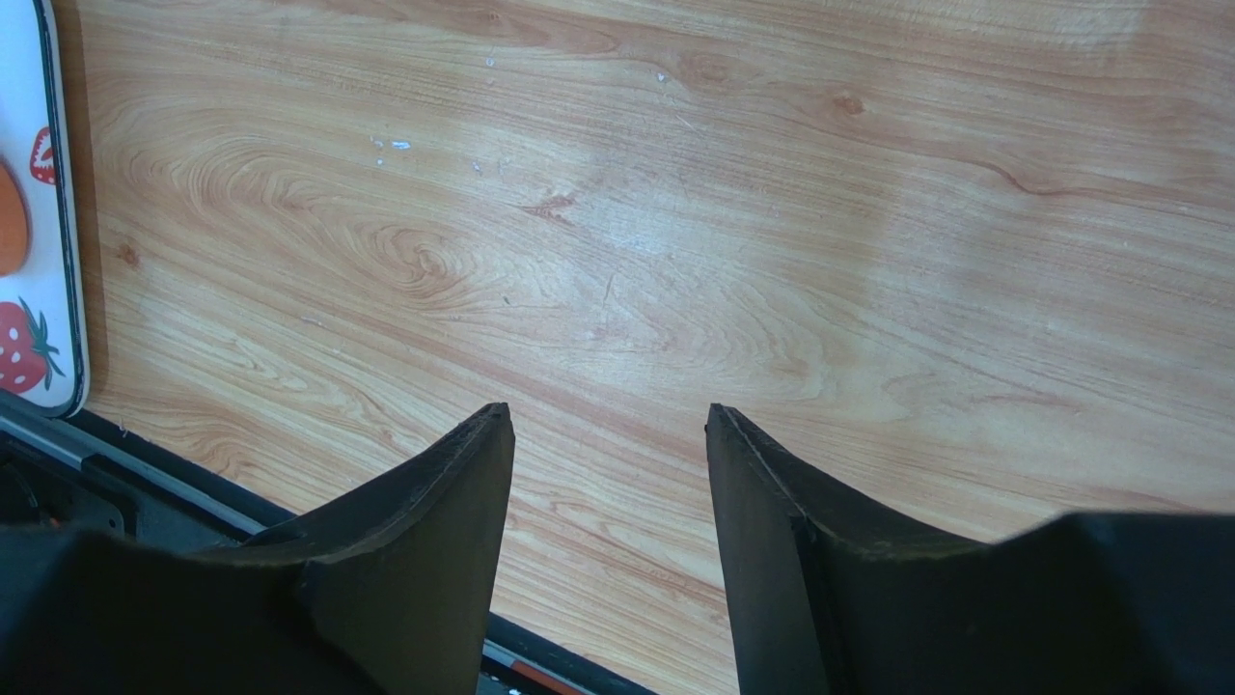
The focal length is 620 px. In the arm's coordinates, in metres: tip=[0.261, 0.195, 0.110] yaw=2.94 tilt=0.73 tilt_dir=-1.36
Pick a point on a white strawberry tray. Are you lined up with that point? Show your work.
White strawberry tray: at (44, 375)
Where the gripper would land if lowered straight down: (697, 337)
Offset right in the image ~ -0.413 m
Offset up in the image ~ -0.049 m
Image right, in the arm's axes = (cos(yaw), sin(yaw)) = (cos(2.94), sin(2.94)) = (-0.980, 0.200)
Image up, in the arm's axes = (-sin(yaw), cos(yaw)) = (-0.200, -0.980)
Move = offset right * image right + offset up * image up = -0.413 * (-0.980, 0.200) + (-0.049) * (-0.200, -0.980) = (0.415, -0.035) m
Goal = tip + move = (0.261, 0.195) + (0.415, -0.035) = (0.676, 0.160) m
Length of the move = sqrt(0.415**2 + (-0.035)**2) = 0.416 m
Lined up (within 0.02 m)? 0.416 >= 0.02, so no
